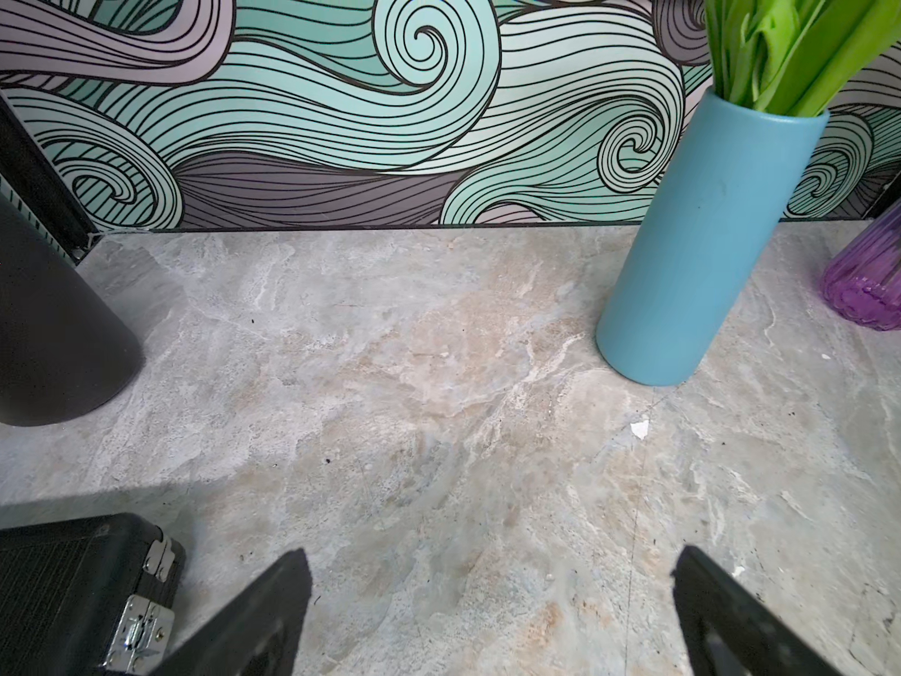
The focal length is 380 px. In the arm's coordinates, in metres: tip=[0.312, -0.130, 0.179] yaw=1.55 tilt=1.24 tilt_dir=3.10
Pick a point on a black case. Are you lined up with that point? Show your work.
Black case: at (49, 581)
Going straight down, the gripper lands at: (471, 660)
Gap right in the image: about -0.204 m
Gap up in the image: about 0.019 m
Image right, in the arm's axes = (cos(yaw), sin(yaw)) = (cos(1.55), sin(1.55)) = (0.021, 1.000)
Image up, in the arm's axes = (-sin(yaw), cos(yaw)) = (-1.000, 0.021)
Move = gap right * image right + gap up * image up = -0.204 * (0.021, 1.000) + 0.019 * (-1.000, 0.021) = (-0.023, -0.204) m
Goal = tip + move = (0.312, -0.130) + (-0.023, -0.204) = (0.289, -0.334) m
Distance to move = sqrt((-0.023)^2 + (-0.204)^2) = 0.205 m
Lined up (within 0.02 m)? 0.205 >= 0.02, so no
